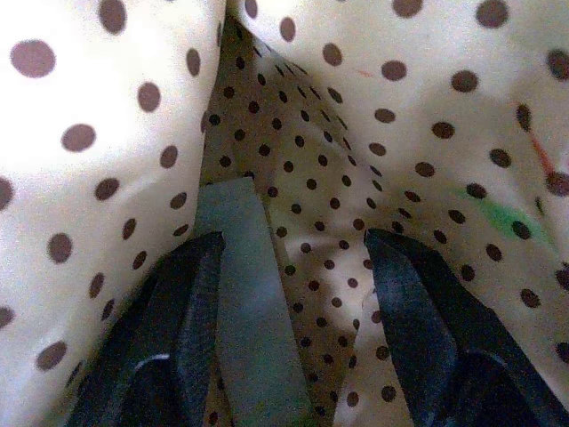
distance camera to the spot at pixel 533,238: 0.071 m
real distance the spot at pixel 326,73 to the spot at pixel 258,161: 0.053 m
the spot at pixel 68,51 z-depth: 0.055 m
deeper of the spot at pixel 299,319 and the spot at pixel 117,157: the spot at pixel 299,319
